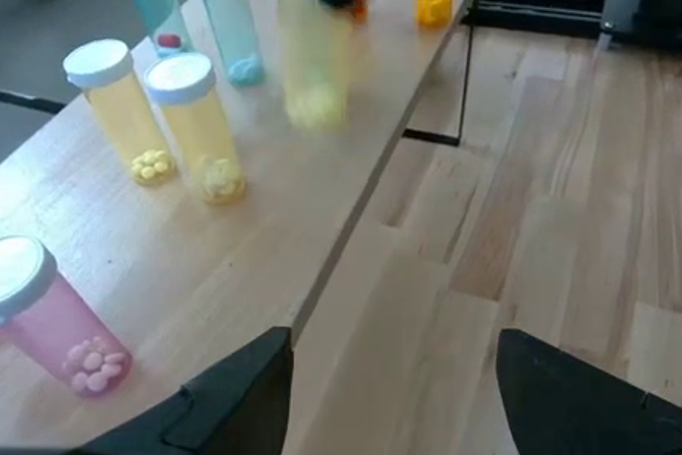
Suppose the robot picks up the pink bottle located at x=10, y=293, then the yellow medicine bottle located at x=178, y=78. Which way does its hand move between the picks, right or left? right
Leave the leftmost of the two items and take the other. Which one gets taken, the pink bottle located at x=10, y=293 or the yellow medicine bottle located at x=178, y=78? the yellow medicine bottle
